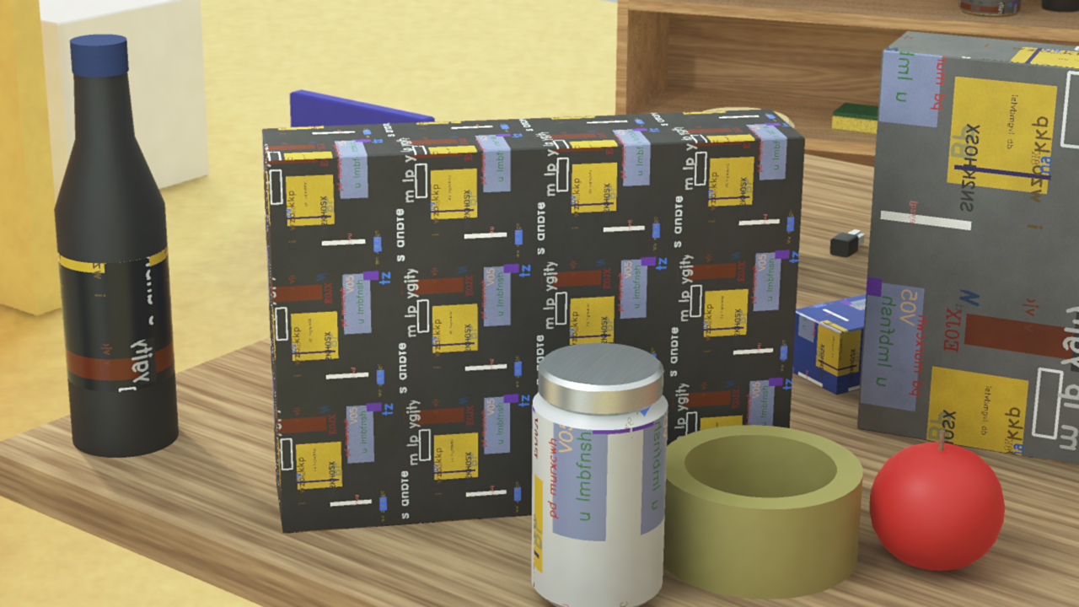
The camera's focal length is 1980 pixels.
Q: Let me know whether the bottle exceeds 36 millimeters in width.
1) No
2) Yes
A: 2)
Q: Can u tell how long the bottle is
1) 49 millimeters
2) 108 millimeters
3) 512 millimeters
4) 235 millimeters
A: 4)
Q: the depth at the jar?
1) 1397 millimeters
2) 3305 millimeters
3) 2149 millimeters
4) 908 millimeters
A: 4)
